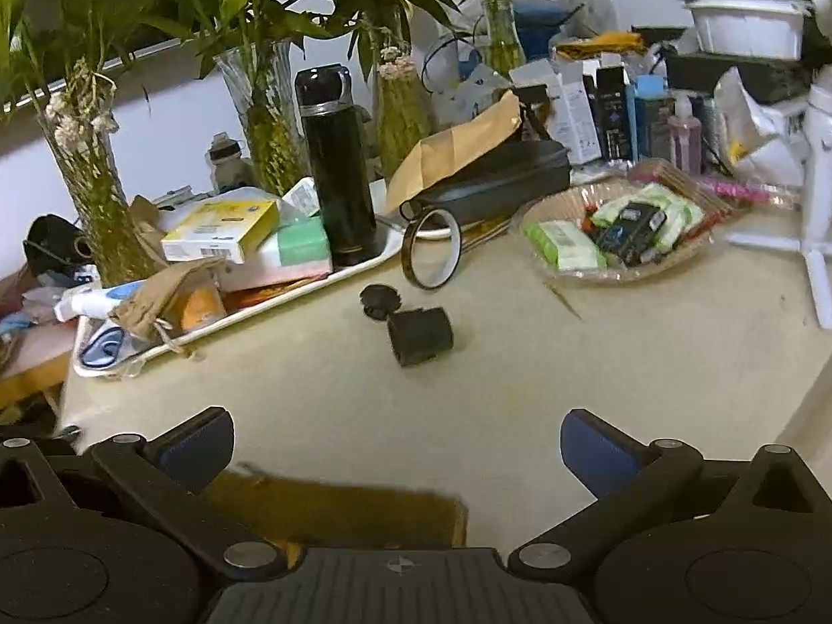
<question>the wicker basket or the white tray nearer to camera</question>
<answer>wicker basket</answer>
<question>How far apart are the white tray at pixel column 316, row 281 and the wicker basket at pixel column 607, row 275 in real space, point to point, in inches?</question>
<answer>12.2</answer>
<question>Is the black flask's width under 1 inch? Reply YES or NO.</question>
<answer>NO</answer>
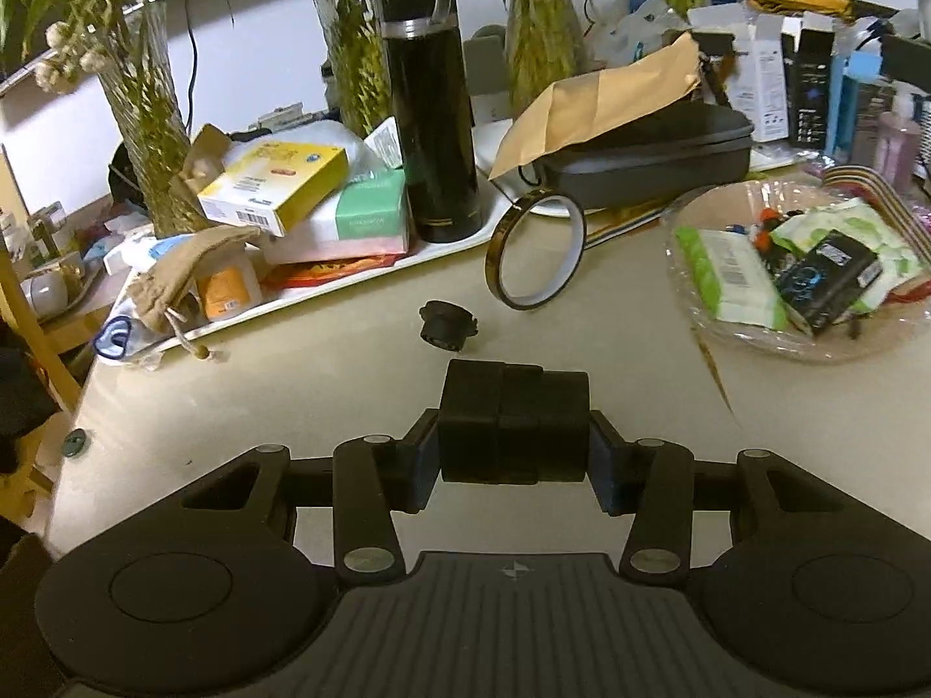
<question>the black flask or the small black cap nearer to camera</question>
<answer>small black cap</answer>
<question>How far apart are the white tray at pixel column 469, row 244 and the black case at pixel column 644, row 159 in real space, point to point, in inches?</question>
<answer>6.5</answer>
